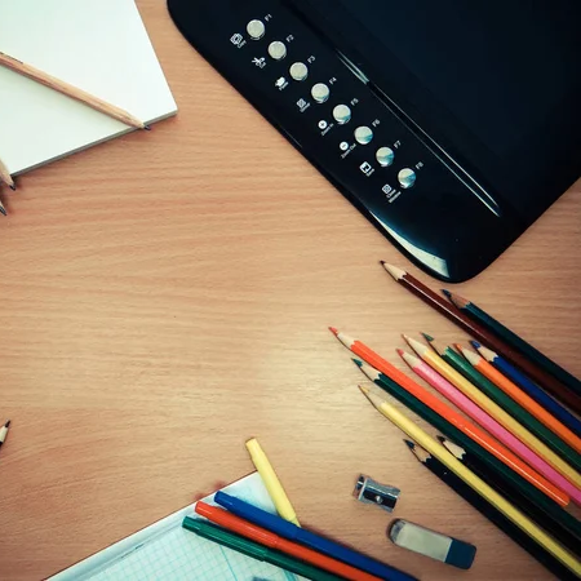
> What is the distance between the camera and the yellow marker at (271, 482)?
Approximately 55 centimeters
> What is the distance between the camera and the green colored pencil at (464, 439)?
Approximately 55 centimeters
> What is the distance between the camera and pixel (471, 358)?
Approximately 56 centimeters
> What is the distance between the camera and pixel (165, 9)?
Approximately 59 centimeters
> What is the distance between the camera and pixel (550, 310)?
Approximately 57 centimeters
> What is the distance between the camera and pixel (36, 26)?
Approximately 57 centimeters
